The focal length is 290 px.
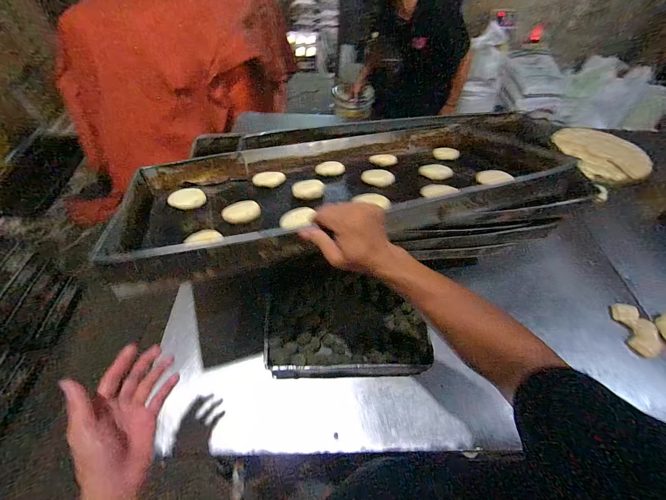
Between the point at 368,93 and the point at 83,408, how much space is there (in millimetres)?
2332

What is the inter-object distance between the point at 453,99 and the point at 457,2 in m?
0.42

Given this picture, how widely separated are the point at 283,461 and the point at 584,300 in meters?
0.80

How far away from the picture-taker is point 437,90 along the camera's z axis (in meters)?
1.62

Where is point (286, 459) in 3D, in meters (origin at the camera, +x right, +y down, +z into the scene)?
(-0.089, 0.400, 0.561)

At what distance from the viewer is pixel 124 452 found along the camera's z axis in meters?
0.34

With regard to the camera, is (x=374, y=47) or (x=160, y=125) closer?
(x=160, y=125)

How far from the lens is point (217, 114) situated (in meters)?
1.69

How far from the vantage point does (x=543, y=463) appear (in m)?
0.45

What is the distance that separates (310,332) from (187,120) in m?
1.62

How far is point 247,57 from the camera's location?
159.7 cm

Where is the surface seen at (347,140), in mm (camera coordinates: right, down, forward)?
(40, -292, 786)

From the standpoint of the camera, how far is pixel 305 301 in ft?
2.31

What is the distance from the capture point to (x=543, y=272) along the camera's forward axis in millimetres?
764

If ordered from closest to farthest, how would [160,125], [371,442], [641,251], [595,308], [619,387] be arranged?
[371,442] → [619,387] → [595,308] → [641,251] → [160,125]

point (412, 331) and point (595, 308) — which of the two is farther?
point (595, 308)

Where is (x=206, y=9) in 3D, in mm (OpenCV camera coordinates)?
(-654, -1247, 1526)

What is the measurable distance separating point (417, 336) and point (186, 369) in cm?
51.1

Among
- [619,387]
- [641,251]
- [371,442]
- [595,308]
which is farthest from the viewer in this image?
[641,251]

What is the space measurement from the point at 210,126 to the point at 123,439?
1.76m

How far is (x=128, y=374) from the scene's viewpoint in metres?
0.39

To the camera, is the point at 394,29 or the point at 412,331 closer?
the point at 412,331

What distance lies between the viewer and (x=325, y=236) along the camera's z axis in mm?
384
